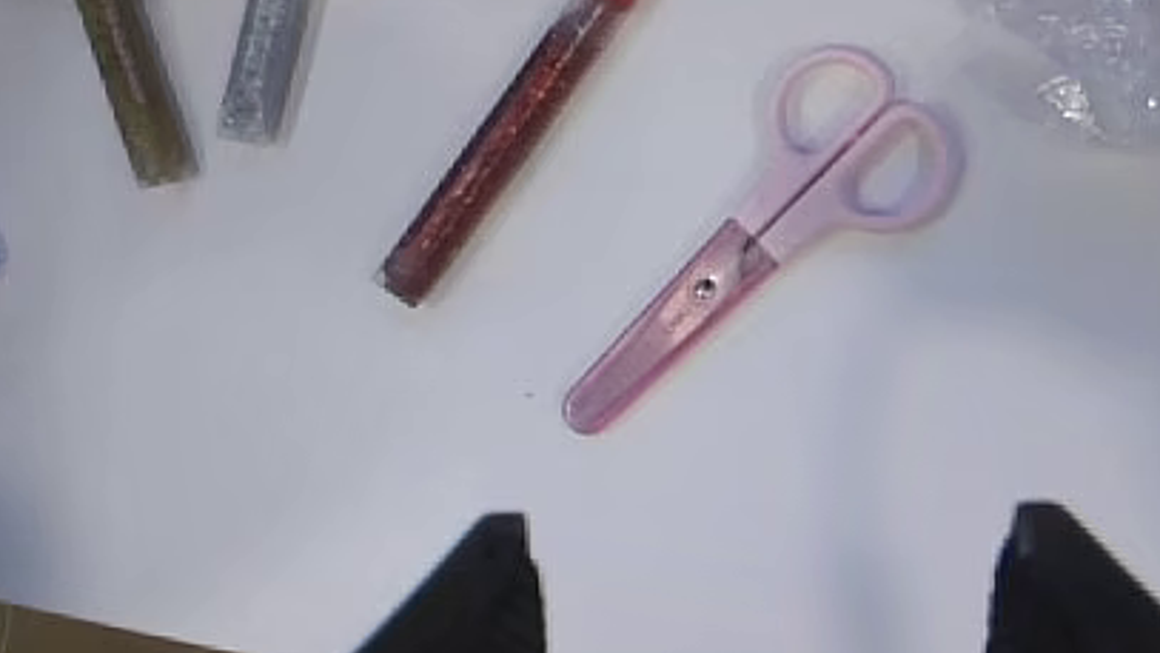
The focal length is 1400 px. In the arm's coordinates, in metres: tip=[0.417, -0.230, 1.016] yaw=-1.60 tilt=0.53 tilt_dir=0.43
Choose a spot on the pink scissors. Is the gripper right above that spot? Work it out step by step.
Pink scissors: at (759, 229)
Spot straight below the gripper: (973, 395)
Offset right in the picture ~ -0.054 m
Offset up in the picture ~ 0.042 m
Picture right, in the arm's axes = (cos(yaw), sin(yaw)) = (cos(-1.60), sin(-1.60)) = (-0.029, -1.000)
Picture up, in the arm's axes = (-sin(yaw), cos(yaw)) = (1.000, -0.029)
Move = offset right * picture right + offset up * picture up = -0.054 * (-0.029, -1.000) + 0.042 * (1.000, -0.029) = (0.044, 0.053) m
Goal = tip + move = (0.417, -0.230) + (0.044, 0.053) = (0.461, -0.177) m
Length of the move = sqrt(0.044**2 + 0.053**2) = 0.069 m
Lined up (within 0.02 m)? 0.069 >= 0.02, so no
